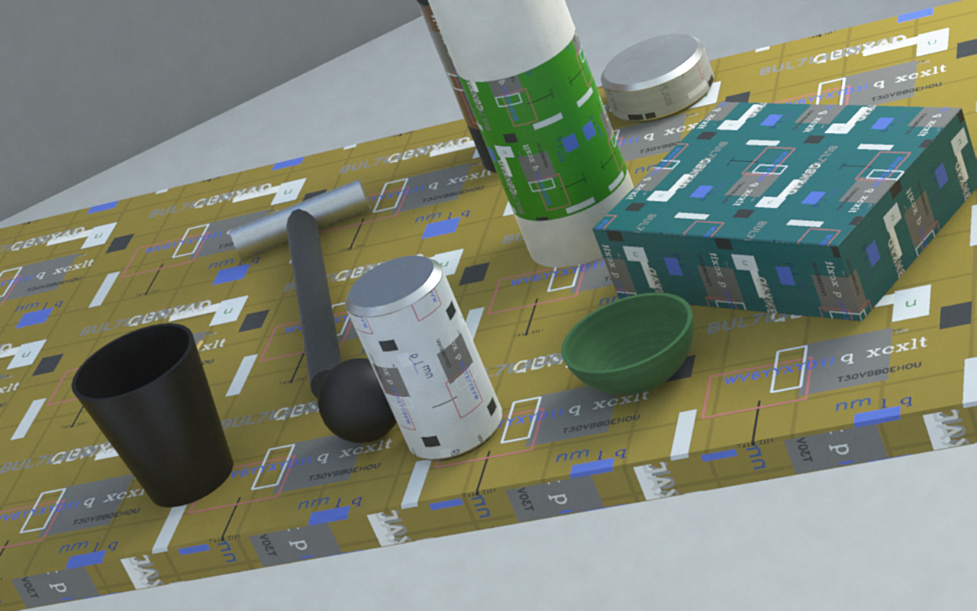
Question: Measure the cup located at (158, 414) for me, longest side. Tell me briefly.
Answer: It comes to about 0.12 m.

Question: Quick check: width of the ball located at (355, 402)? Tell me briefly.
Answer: Probably around 0.05 m.

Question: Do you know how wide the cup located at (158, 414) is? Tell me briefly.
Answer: Around 0.08 m, I'd say.

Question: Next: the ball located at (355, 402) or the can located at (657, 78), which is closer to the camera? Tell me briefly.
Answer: Going with the ball.

